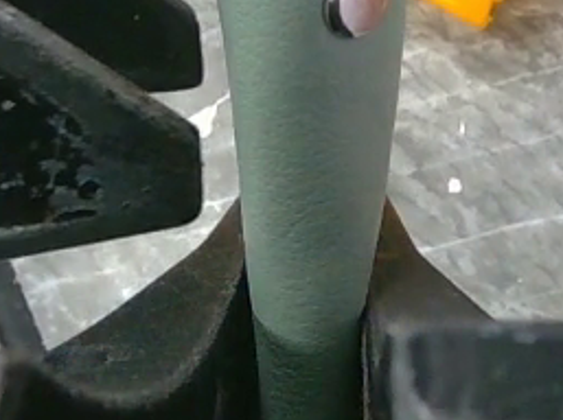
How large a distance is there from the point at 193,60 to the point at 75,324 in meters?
0.350

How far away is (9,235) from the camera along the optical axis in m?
0.101

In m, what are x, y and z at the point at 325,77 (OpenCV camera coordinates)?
(0.004, -0.011, 0.071)

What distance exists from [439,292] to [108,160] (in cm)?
4.0

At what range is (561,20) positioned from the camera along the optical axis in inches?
16.54

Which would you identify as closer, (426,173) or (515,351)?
(515,351)

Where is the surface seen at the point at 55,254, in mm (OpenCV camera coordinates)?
(-121, 23, 486)

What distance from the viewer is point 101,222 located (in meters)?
0.103

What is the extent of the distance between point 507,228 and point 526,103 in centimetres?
6.4

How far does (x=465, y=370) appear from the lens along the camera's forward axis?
38mm

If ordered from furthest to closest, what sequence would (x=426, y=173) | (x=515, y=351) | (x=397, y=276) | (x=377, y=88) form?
(x=426, y=173), (x=397, y=276), (x=377, y=88), (x=515, y=351)

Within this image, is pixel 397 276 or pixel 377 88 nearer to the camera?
pixel 377 88

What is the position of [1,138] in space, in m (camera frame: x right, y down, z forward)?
(-0.030, -0.008, 0.095)

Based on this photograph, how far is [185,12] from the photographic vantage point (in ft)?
0.461

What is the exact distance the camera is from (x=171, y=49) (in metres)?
0.142

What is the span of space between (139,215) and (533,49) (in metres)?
0.359

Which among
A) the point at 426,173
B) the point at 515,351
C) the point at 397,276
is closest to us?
the point at 515,351

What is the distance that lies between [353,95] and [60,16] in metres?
0.078

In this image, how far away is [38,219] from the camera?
10.1 cm

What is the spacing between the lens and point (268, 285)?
8.6 cm

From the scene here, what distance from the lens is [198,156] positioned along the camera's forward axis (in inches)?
4.08
